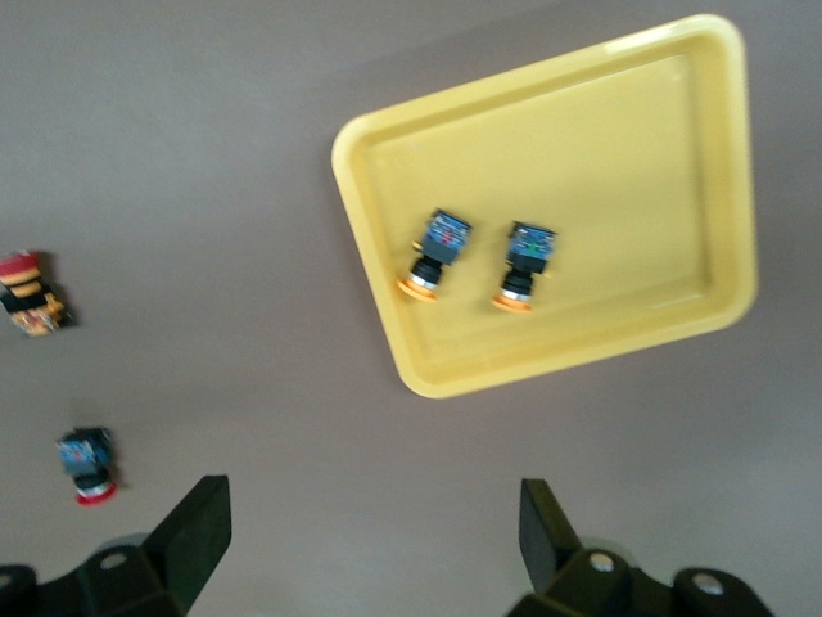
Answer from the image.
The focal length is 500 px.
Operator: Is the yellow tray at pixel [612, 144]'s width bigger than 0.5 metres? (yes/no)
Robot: No
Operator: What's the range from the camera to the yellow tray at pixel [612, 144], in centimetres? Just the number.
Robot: 42.7
